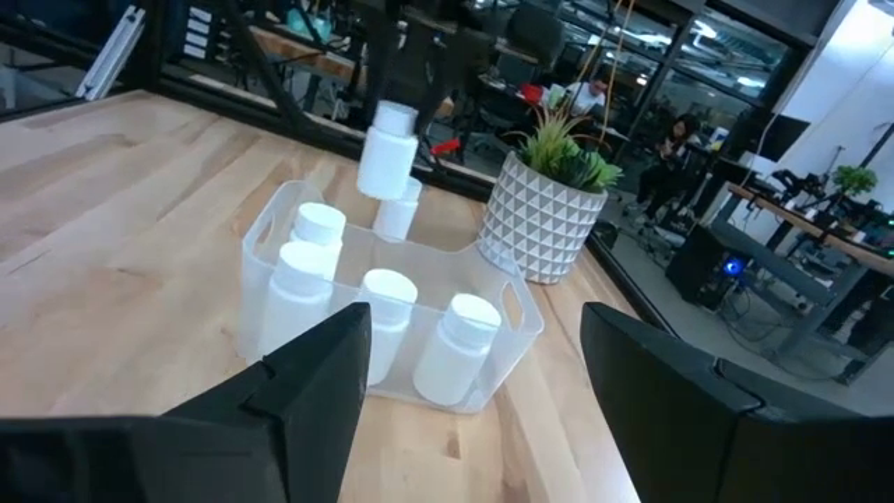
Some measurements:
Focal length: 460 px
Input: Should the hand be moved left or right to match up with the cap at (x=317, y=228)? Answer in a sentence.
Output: From the hand's current position, the cap at (x=317, y=228) is to the left.
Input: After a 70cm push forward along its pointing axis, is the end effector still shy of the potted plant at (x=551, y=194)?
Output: No.
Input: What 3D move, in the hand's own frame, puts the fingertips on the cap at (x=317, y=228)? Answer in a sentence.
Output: The fingertips will meet the cap at (x=317, y=228) after a gripper-frame move of 8.8cm left, 3.0cm down and 17.1cm forward.
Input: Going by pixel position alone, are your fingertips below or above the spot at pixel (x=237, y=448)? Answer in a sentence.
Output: The fingertips appear above the spot at pixel (x=237, y=448) in the frame.
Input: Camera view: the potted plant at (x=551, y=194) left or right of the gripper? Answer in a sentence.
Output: In the photo, the potted plant at (x=551, y=194) is found to the right of the gripper.
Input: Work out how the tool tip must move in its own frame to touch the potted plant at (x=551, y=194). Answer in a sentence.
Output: The hand-frame displacement from the fingertips to the potted plant at (x=551, y=194) is 10.9cm right, 6.4cm down and 40.2cm forward.
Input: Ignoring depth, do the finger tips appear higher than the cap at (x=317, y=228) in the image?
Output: No.
